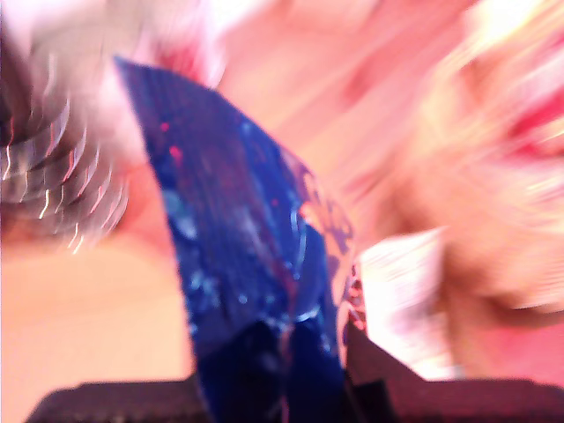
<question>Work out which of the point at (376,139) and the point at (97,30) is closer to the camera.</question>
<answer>The point at (97,30)</answer>
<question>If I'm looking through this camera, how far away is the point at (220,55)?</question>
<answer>54.5 centimetres</answer>
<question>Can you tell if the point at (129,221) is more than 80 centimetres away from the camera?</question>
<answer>No</answer>
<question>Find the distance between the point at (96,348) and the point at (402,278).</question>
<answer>21.9 centimetres</answer>
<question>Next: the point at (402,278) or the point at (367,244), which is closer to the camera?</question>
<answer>The point at (402,278)</answer>
